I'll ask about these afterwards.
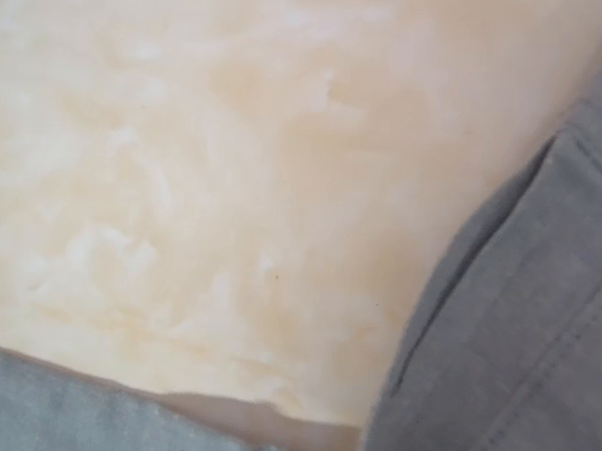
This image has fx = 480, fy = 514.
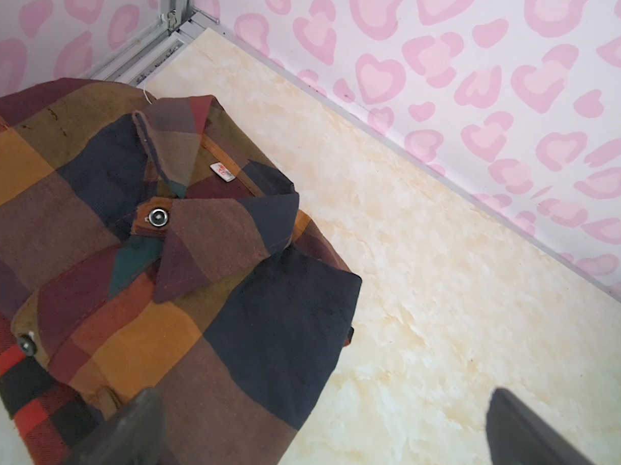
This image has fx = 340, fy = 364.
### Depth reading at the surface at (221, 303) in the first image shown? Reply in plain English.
Looks like 131 millimeters.

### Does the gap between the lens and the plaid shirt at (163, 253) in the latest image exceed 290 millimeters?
No

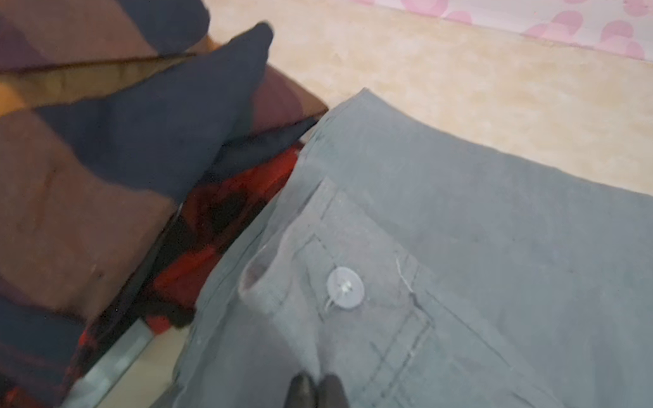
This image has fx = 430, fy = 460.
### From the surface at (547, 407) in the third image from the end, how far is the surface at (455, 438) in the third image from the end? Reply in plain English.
Straight line: 23 millimeters.

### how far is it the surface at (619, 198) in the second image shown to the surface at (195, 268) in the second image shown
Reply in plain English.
It's about 593 millimeters.

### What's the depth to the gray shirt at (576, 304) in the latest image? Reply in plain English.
I'd estimate 264 millimeters.

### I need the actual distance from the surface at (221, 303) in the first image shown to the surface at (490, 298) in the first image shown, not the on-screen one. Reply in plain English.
The distance is about 71 millimeters.

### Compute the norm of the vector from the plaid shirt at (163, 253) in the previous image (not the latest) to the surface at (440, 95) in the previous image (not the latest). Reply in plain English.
Close to 413 millimeters.

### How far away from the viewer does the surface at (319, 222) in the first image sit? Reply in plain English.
Roughly 127 millimeters from the viewpoint.

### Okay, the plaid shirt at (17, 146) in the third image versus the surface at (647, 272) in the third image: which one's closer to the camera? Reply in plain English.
The plaid shirt at (17, 146) in the third image is closer to the camera.

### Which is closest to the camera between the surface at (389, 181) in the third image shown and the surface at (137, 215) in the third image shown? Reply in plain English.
The surface at (137, 215) in the third image shown is nearer.

